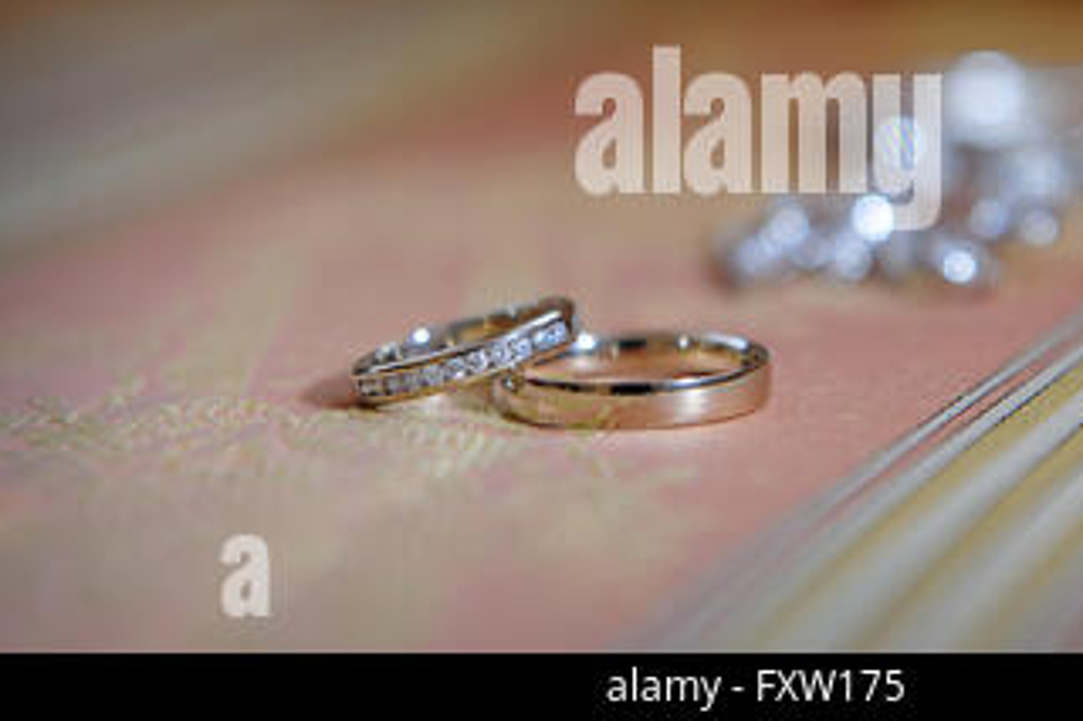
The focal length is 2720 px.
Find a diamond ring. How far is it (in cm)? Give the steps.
Pixel: (465, 353)
Endpoints: (357, 384), (573, 319)
Size in the image = √((573 − 357)² + (384 − 319)²) = 226 px
Physical size ≈ 1.7 cm
Distance from the camera = focal length × physical size ÷ size in the image = 2720 × 1.7 ÷ 226 = 20.5 cm
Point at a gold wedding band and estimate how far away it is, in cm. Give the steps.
Pixel: (637, 380)
Endpoints: (495, 394), (766, 374)
Size in the image = √((766 − 495)² + (394 − 374)²) = 272 px
Physical size ≈ 2.0 cm
Distance from the camera = focal length × physical size ÷ size in the image = 2720 × 2.0 ÷ 272 = 20.0 cm
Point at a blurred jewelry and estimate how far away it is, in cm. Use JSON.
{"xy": [1071, 160], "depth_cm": 28.5}
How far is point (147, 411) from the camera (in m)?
0.207
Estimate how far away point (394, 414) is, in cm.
20.6
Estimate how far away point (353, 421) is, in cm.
20.5
